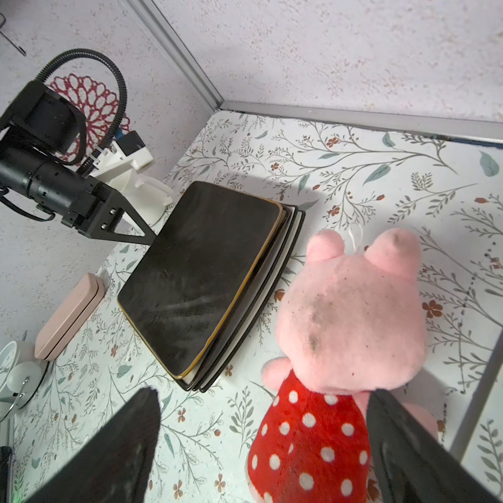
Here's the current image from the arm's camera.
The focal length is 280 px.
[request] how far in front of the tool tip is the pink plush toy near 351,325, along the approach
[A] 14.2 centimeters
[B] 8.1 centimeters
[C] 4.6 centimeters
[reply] B
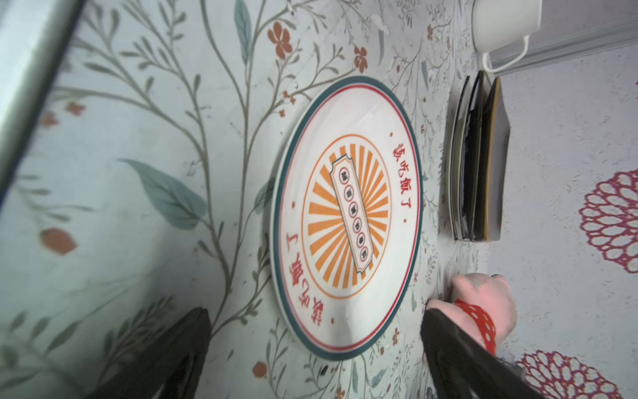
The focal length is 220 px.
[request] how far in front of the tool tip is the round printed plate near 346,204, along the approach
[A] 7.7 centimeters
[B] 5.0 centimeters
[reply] A
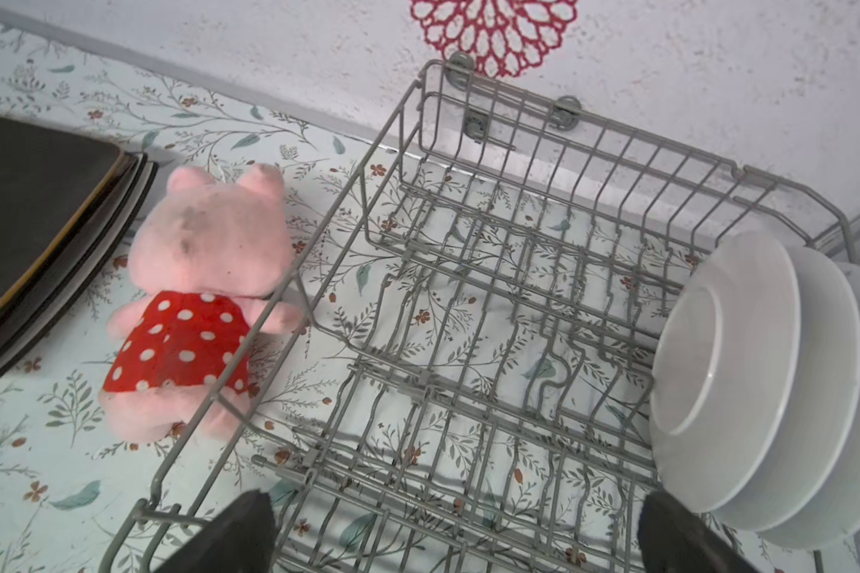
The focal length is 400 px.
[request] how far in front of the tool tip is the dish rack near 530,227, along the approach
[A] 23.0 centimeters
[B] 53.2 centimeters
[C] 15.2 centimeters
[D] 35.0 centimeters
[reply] D
